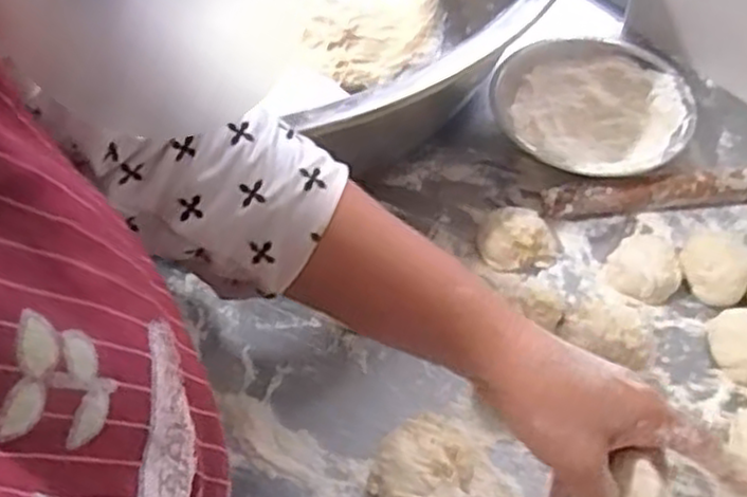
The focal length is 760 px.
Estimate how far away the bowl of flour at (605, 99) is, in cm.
69.4
